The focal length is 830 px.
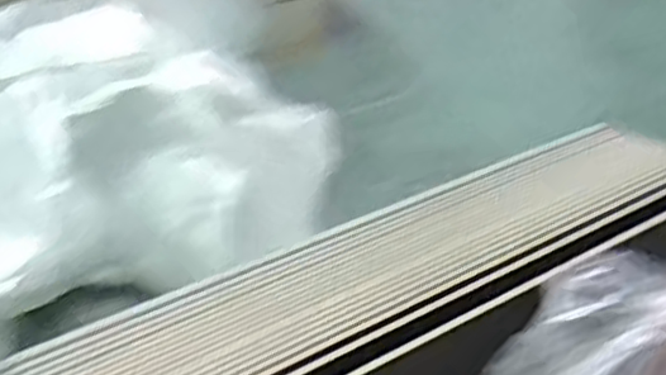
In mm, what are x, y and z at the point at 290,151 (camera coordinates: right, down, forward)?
(-26, -22, 500)

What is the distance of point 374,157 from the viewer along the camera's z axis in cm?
57.8

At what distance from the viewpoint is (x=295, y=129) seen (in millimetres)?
517

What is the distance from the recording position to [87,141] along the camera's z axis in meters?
0.428

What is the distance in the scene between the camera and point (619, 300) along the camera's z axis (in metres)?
0.231

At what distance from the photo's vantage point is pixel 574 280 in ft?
0.791

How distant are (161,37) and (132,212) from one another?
0.356 ft

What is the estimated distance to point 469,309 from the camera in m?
0.238

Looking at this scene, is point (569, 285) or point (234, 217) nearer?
point (569, 285)

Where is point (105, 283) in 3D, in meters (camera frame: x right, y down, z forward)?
(-0.128, 0.054, 0.462)

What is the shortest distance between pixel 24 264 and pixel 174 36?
16.7cm

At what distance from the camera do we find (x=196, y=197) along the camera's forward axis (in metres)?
0.447

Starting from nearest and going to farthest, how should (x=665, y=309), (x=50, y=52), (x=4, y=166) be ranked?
(x=665, y=309), (x=4, y=166), (x=50, y=52)

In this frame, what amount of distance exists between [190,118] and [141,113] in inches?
1.04

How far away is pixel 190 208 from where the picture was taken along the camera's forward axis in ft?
1.466

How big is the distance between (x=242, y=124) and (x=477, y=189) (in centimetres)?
20.7

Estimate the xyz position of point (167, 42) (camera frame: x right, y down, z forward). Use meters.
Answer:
(-0.096, -0.084, 0.485)

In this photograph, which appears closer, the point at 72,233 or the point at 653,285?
the point at 653,285

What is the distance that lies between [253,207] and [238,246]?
0.023 m

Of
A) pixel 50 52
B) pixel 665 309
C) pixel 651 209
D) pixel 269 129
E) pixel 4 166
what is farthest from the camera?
pixel 269 129

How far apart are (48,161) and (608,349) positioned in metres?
0.287

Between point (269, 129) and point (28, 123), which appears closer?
point (28, 123)

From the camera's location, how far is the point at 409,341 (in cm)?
22.7
